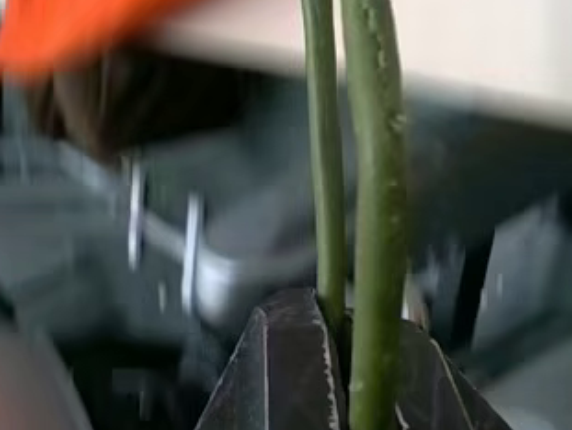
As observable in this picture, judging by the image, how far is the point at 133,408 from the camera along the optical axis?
1.086 ft

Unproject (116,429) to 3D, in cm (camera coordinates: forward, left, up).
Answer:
(31.6, 7.4, -9.4)

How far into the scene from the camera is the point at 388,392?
64 millimetres

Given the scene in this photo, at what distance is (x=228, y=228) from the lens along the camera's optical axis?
475 mm

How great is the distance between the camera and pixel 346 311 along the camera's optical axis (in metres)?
0.079

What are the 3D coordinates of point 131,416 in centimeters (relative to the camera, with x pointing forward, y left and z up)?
(32.6, 7.0, -9.1)

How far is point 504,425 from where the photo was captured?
0.066 metres

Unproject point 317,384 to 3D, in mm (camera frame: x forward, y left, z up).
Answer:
(66, -3, -16)

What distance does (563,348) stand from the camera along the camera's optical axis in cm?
30.0

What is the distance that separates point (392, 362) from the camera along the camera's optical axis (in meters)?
0.064

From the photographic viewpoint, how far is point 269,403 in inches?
2.53

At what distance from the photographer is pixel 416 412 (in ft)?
0.213
